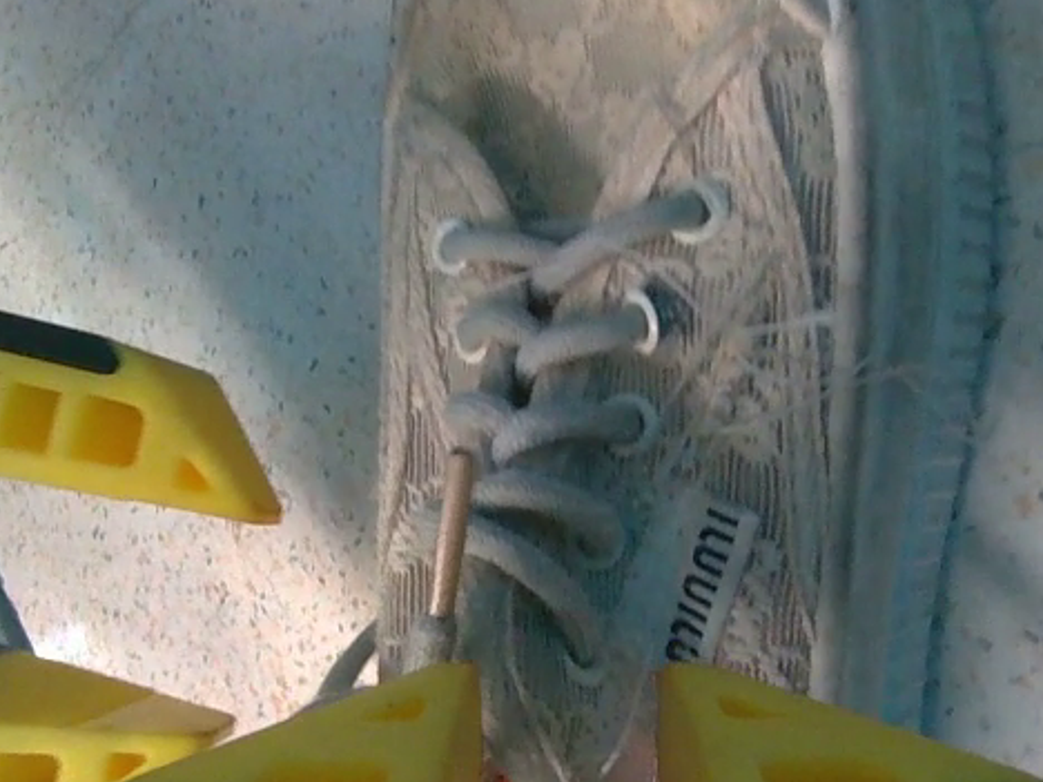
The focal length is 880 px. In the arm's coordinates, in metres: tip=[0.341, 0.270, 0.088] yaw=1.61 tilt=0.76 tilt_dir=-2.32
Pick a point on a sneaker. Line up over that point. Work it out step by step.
Sneaker: at (689, 163)
Going straight down, the gripper lands at: (681, 651)
Error right in the image: about 0.002 m
Error up in the image: about 0.066 m
Image right, in the arm's axes = (cos(yaw), sin(yaw)) = (cos(1.61), sin(1.61)) = (-0.039, 0.999)
Image up, in the arm's axes = (-sin(yaw), cos(yaw)) = (-0.999, -0.039)
Move = error right * image right + error up * image up = 0.002 * (-0.039, 0.999) + 0.066 * (-0.999, -0.039) = (-0.066, -0.001) m
New position = tip + move = (0.341, 0.270) + (-0.066, -0.001) = (0.275, 0.269) m
Distance to move = sqrt((-0.066)^2 + (-0.001)^2) = 0.066 m
Lined up before the move (within 0.02 m)? 0.066 >= 0.02, so no
